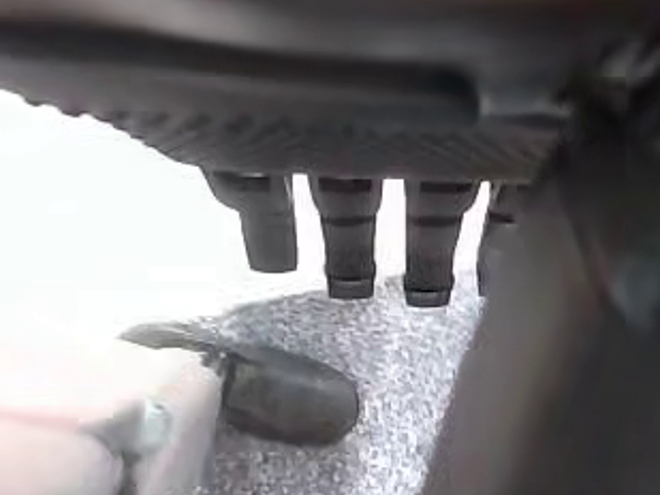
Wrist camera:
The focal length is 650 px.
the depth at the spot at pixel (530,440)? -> 5.7 cm.
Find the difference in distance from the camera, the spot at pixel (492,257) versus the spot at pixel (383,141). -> 10.2 cm.
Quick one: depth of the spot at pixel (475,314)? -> 53.8 cm.
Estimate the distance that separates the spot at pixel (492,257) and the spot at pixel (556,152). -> 11.7 cm.
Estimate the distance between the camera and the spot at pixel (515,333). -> 6.1 cm.
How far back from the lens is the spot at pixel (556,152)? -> 6.3 cm.
